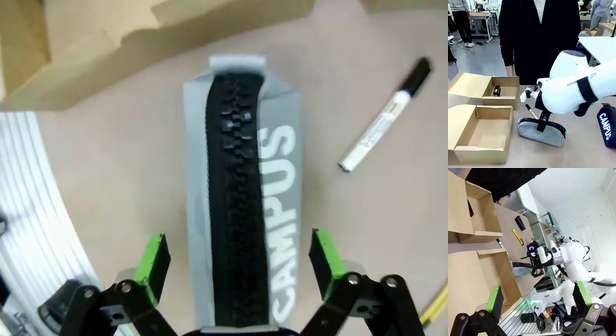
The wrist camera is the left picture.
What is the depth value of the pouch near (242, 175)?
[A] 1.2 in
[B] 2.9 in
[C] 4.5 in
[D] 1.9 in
C
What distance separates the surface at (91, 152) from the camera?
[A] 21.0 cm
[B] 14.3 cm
A
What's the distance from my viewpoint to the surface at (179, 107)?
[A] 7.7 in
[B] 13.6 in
A
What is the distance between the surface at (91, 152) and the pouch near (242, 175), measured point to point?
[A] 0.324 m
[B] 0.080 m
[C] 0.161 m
C
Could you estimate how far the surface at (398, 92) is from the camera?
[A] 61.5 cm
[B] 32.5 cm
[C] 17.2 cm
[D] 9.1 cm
C
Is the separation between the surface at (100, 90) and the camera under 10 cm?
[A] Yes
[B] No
B
